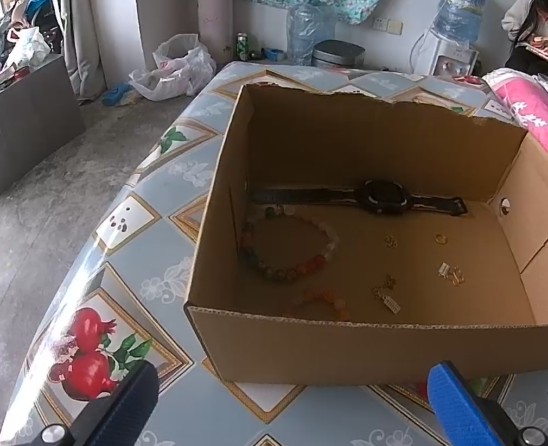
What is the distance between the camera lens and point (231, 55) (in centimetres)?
178.9

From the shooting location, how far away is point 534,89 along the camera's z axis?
1.879ft

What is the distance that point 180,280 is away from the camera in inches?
10.77

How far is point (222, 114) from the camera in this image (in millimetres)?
460

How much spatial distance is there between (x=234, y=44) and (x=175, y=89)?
58.1 cm

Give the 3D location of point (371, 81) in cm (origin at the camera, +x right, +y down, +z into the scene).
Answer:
(17.8, -27.2, 57.3)

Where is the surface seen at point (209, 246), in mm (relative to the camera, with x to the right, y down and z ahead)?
(-34, 12, 172)

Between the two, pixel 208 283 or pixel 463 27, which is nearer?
pixel 208 283

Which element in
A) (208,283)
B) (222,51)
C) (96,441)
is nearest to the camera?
(96,441)

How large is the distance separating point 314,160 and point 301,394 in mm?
218

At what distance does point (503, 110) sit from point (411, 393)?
0.58 metres

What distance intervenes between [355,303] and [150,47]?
5.606ft

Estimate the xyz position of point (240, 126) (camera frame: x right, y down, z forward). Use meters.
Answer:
(-0.027, -0.077, 0.258)

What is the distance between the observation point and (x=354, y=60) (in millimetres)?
1476

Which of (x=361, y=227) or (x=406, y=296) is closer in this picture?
(x=406, y=296)

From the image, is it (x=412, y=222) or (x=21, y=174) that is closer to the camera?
(x=412, y=222)

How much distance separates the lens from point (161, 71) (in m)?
1.42

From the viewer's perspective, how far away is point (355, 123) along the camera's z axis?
29.9 centimetres

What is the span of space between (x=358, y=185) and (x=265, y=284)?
154 mm

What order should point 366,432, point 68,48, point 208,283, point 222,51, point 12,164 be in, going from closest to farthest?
point 208,283, point 366,432, point 12,164, point 68,48, point 222,51

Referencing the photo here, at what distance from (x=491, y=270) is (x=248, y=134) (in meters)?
0.27

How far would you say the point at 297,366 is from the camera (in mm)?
178

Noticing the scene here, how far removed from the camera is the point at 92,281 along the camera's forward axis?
271mm
